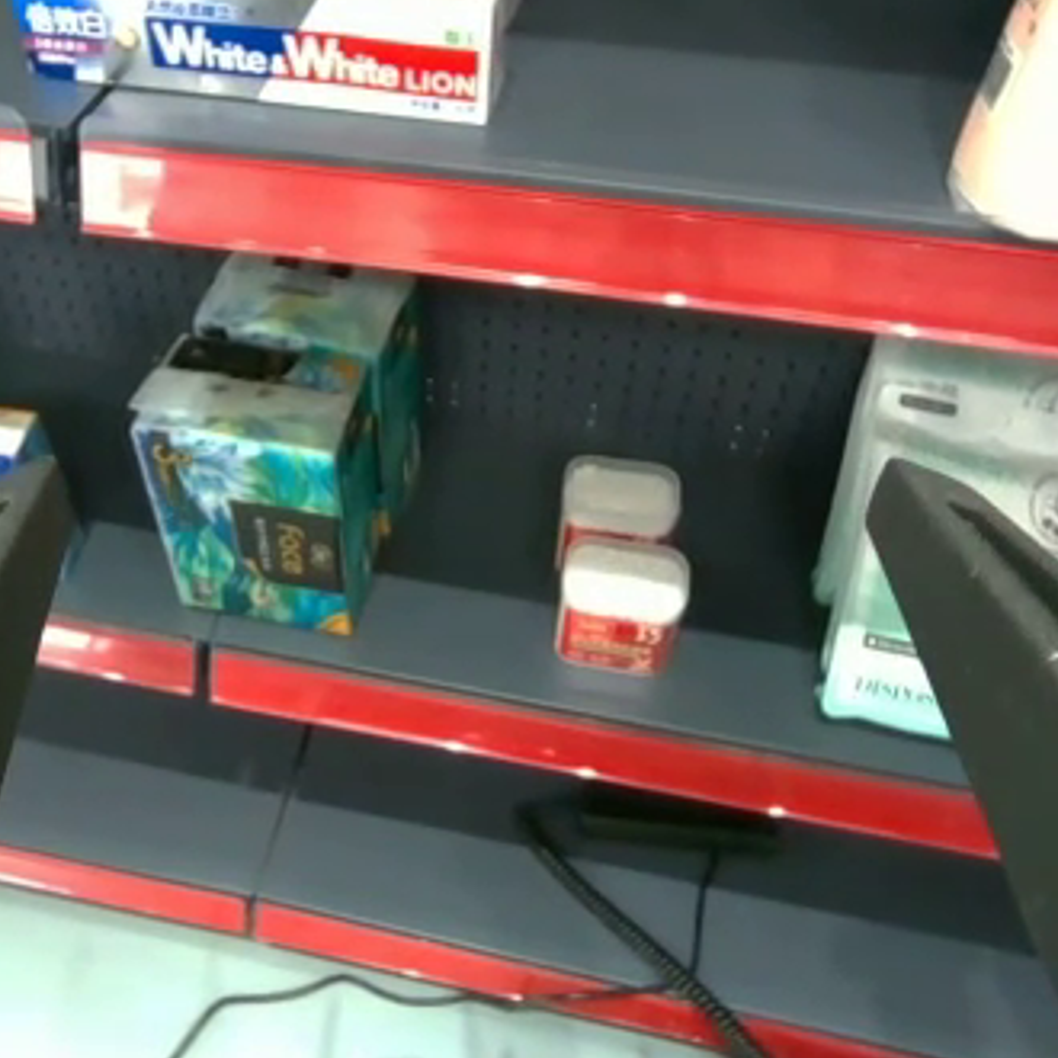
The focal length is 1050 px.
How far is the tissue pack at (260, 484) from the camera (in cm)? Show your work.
Actual size ≈ 14.9 cm
Edge pixels: (141, 472), (374, 496)
Size in the image = √((374 - 141)² + (496 - 472)²) = 234 px
Distance from the camera = focal length × actual size / size in the image = 1050 × 14.9 / 234 = 66.9 cm
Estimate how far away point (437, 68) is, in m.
0.45
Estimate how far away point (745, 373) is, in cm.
80.4
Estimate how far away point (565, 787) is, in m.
1.02
